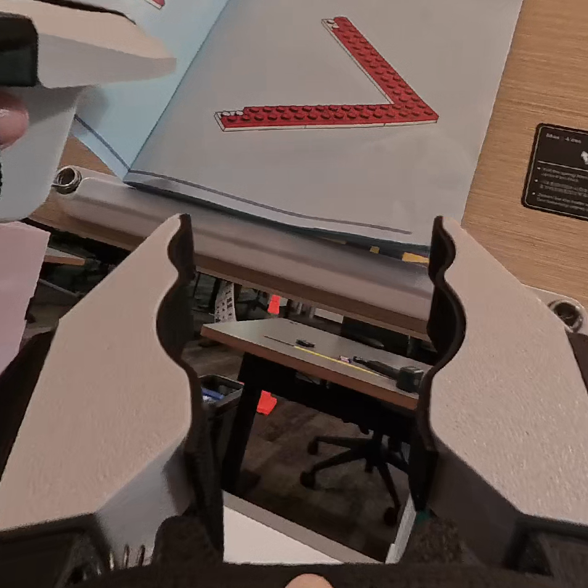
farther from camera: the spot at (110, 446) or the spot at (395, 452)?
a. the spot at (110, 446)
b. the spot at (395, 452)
b
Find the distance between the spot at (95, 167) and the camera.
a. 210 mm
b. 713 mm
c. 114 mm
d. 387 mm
a
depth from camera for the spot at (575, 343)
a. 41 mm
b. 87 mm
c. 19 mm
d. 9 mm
b
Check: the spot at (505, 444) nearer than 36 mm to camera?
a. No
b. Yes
a
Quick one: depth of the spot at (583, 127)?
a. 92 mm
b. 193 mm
b
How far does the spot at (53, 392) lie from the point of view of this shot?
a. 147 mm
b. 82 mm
b
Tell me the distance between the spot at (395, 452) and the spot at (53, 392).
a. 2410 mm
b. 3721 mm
a
